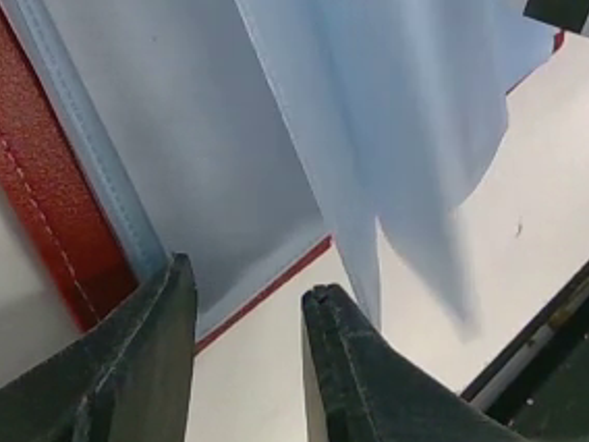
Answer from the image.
spatial distance the surface at [127, 399] to the surface at [463, 23] ... 11.5 centimetres
estimated depth of the surface at [127, 399] ... 10.3 centimetres
range to the surface at [202, 434] ... 17.5 centimetres
farther one between the surface at [322, 335] and the surface at [463, 23] ... The surface at [463, 23]
depth order the surface at [52, 123] vs the surface at [415, 432] - farther ... The surface at [52, 123]
the surface at [231, 434] depth ... 18.1 centimetres
Euclidean distance the surface at [415, 432] to the surface at [202, 434] ... 10.3 centimetres
